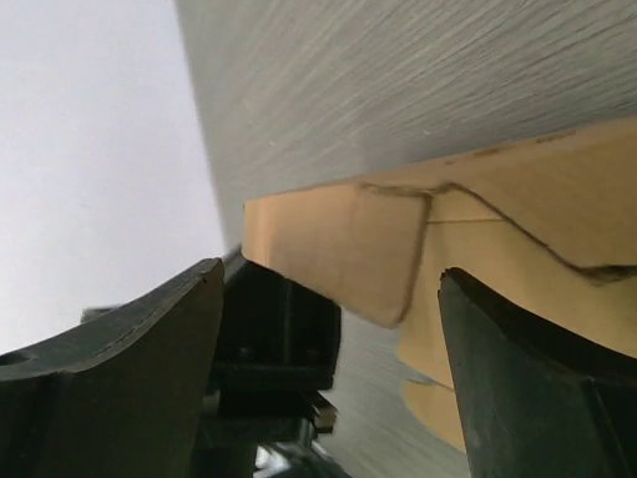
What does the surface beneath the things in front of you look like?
It is a grey surface with a streaky, wood-like grain.

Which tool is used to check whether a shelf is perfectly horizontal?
A spirit level

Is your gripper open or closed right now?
My gripper is open, with a wide gap between its two fingers.

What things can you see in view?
I can see a tan cardboard-like object with flaps, a black object, my two dark gripper fingers, a grey surface and a pale white area.

Which of pixel (463, 464) and pixel (491, 297) is the camera farther from?
Pixel (463, 464), it's more distant.

Work out how far pixel (237, 453) is from the camera's viewpoint. (in mm)
That's 191 mm.

depth check: the paper box at pixel (349, 243) beyond pixel (306, 181)? Yes or no?
No

